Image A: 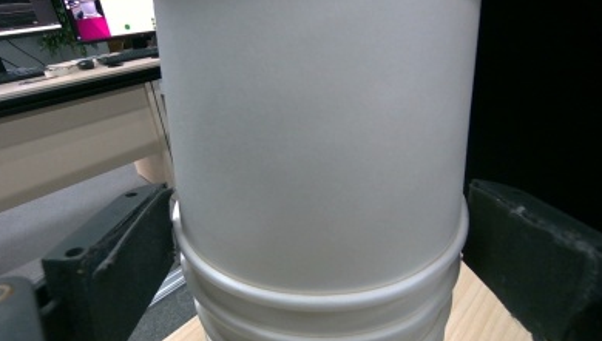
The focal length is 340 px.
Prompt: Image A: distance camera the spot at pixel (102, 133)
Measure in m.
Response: 1.44 metres

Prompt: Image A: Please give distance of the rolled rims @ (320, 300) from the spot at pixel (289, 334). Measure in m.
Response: 0.01 metres

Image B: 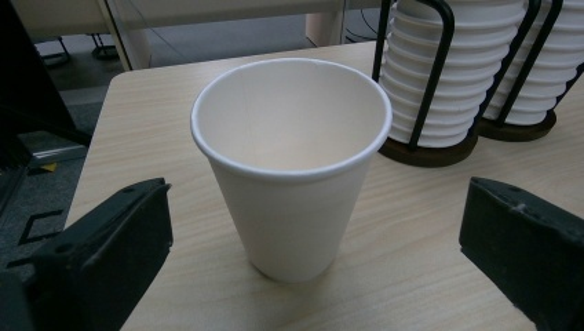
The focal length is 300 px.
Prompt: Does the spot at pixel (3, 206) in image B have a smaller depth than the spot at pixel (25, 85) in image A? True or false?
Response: true

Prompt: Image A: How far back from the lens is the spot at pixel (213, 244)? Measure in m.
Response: 0.07 metres

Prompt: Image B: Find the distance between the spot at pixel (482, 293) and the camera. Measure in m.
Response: 0.17 metres

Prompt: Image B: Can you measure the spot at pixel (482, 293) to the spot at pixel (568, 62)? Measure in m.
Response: 0.20 metres

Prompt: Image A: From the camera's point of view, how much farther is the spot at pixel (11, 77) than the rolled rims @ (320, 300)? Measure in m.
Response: 1.30 metres

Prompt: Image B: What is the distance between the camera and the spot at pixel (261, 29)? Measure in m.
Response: 2.17 metres

